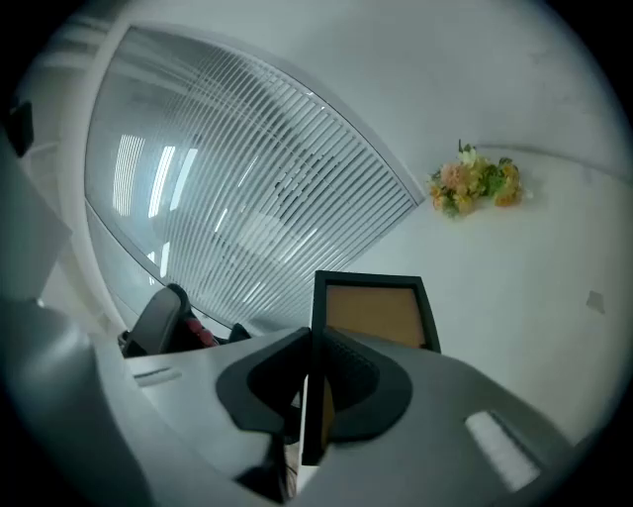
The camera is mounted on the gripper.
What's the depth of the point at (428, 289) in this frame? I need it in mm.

In this image, the depth of the point at (428, 289) is roughly 237mm.

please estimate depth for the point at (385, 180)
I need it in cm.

Along the camera's viewing axis, the point at (385, 180) is 39.3cm out.

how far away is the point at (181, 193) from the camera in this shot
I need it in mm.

The depth of the point at (181, 193) is 412mm.

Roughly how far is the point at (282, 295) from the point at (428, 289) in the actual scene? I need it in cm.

The distance separating the point at (282, 295) and the point at (428, 289) is roughly 55.0cm.

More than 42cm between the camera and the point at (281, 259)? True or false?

true

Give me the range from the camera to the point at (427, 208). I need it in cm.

The distance between the lens and the point at (427, 208) is 34.7cm.

